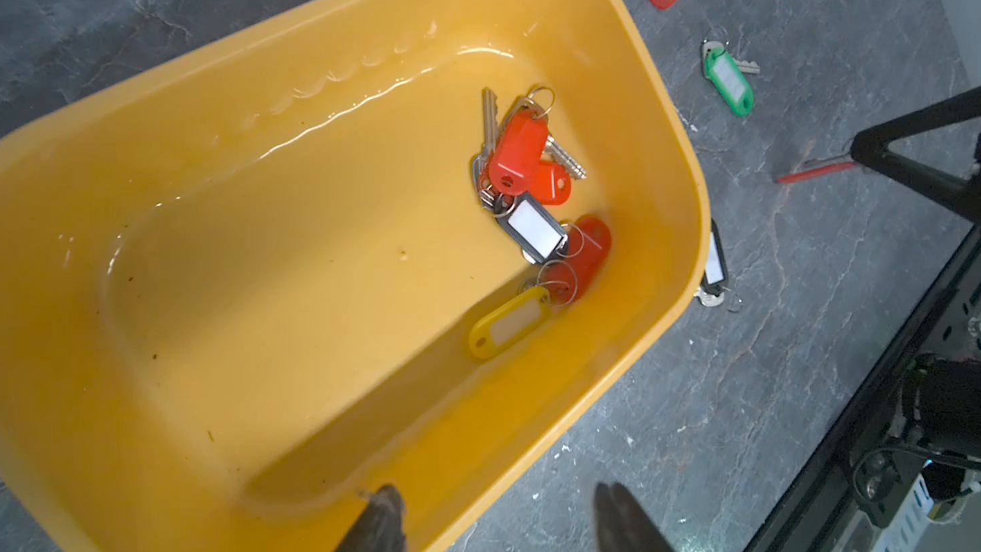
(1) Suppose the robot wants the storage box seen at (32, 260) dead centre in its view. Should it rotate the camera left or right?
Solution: left
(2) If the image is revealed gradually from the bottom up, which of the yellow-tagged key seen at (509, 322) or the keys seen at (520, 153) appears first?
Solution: the yellow-tagged key
